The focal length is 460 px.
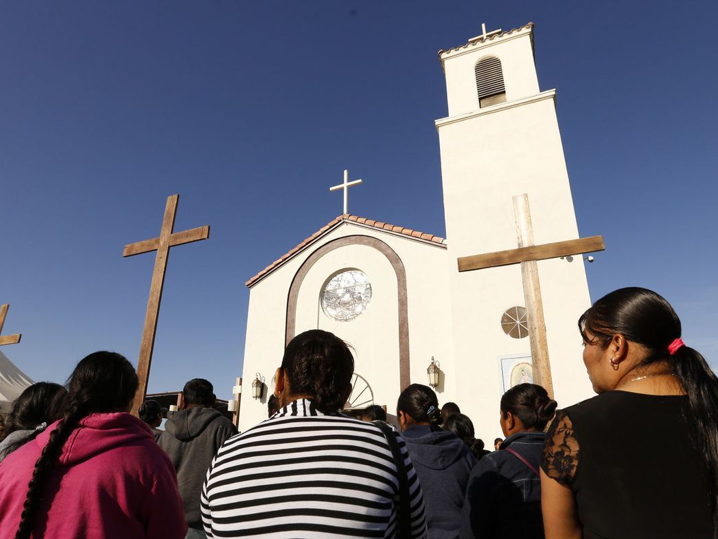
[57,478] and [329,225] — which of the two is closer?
[57,478]

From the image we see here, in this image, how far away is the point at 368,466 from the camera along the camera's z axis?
56.0 inches

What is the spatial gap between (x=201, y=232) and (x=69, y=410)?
496 cm

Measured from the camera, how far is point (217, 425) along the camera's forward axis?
367cm

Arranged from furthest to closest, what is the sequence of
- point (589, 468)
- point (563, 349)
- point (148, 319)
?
point (563, 349)
point (148, 319)
point (589, 468)

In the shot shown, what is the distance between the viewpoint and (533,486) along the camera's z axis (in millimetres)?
2387

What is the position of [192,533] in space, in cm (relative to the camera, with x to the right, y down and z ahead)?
(-128, 202, 353)

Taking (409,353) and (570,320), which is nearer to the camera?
(570,320)

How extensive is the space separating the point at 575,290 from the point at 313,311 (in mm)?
7114

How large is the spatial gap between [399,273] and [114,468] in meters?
11.1

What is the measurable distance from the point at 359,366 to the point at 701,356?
36.5ft

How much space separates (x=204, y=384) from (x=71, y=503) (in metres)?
2.27

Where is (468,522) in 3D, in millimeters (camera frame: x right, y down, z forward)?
(612, 1410, 2522)

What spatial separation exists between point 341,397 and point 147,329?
5.11 metres

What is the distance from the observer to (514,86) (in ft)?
41.5

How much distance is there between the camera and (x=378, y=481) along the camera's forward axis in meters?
1.42

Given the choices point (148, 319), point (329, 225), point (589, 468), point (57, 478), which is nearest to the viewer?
point (589, 468)

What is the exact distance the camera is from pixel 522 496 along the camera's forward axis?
2.38 m

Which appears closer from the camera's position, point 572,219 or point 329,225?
point 572,219

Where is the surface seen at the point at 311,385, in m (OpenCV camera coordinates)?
(-0.17, 0.42, 1.65)

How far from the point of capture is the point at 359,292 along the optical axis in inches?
518

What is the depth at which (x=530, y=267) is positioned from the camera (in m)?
6.11

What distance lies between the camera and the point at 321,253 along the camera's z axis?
554 inches
